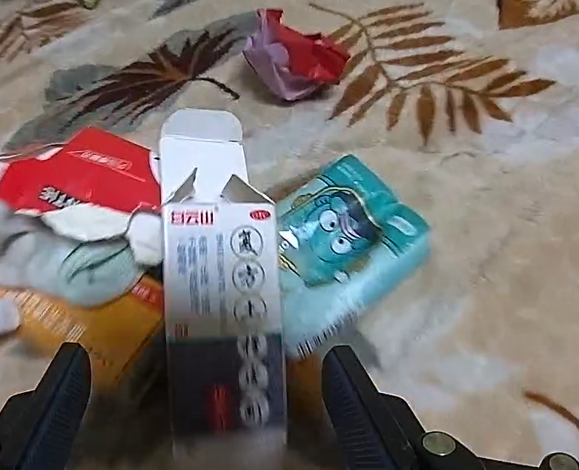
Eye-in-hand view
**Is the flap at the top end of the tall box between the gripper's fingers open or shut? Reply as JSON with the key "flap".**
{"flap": "open"}

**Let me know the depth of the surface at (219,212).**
~122 mm.

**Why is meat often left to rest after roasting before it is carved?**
Resting helps the meat hold on to its juices, so less runs out when it is cut.

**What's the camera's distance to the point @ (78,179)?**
~154 mm.

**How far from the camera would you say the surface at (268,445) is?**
~127 mm.

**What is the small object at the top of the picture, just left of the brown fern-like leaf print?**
It is a crumpled red wrapper.

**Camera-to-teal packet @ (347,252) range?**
~174 mm.

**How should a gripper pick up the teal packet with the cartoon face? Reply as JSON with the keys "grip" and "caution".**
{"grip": "close gently on the packet's sides", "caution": "avoid squeezing hard, as that could crush or tear it"}

